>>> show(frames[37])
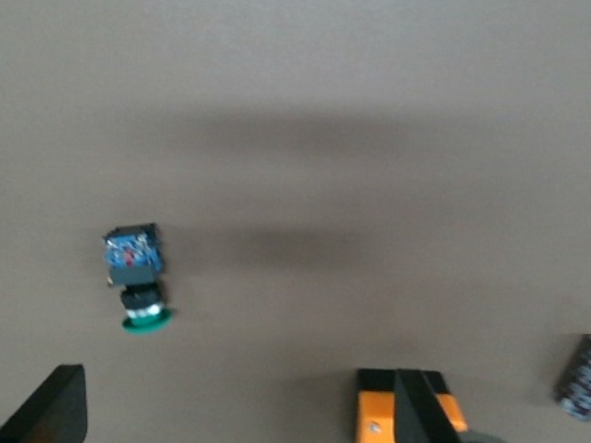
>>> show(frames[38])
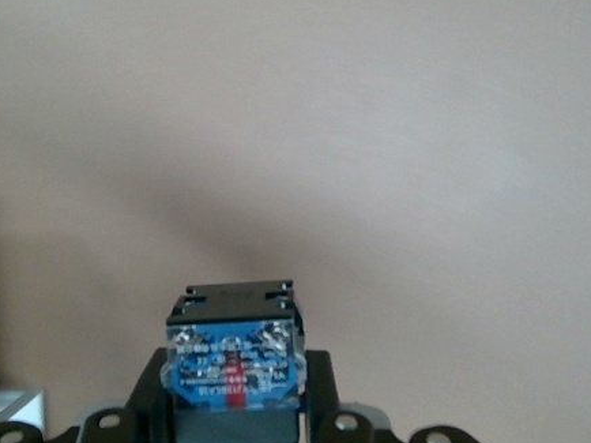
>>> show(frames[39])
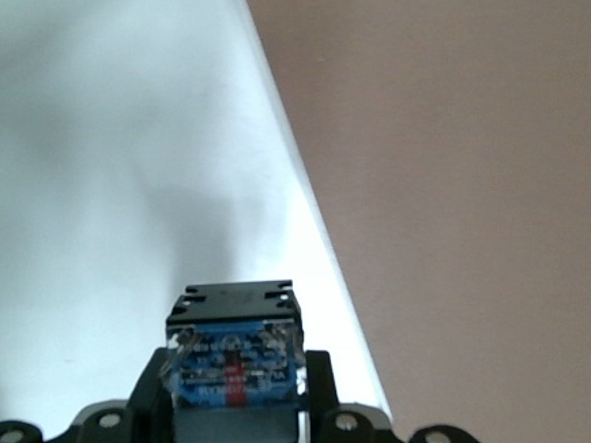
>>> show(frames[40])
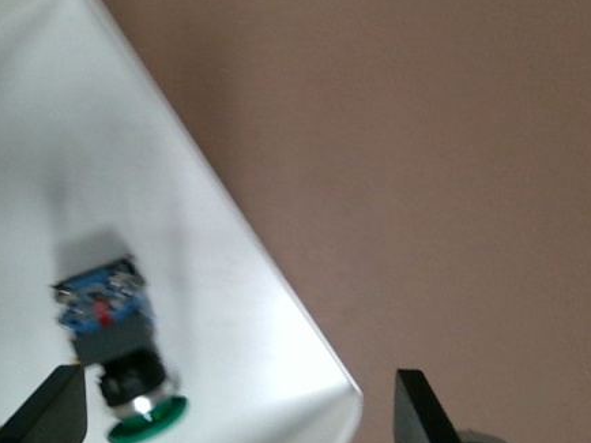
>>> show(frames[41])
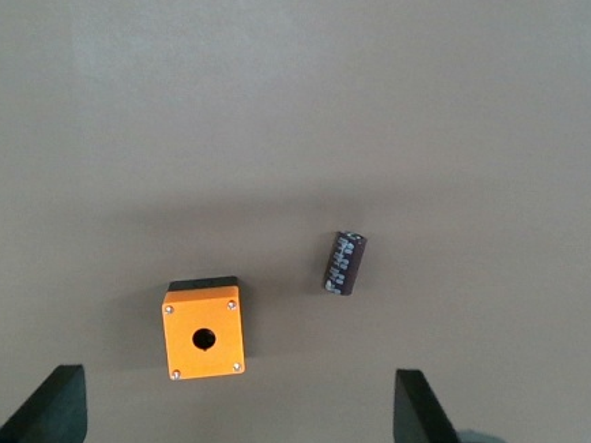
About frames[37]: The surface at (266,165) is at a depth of 39.1cm.
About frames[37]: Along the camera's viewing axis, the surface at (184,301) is 42.7cm out.
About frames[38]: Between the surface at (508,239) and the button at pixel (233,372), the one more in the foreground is the button at pixel (233,372).
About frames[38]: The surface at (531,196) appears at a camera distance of 36.1cm.
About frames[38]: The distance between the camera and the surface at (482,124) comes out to 35.7cm.
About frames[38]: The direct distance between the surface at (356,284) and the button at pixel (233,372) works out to 24.6cm.
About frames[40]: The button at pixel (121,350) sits 25.6cm from the camera.
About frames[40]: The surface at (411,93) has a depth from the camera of 35.2cm.
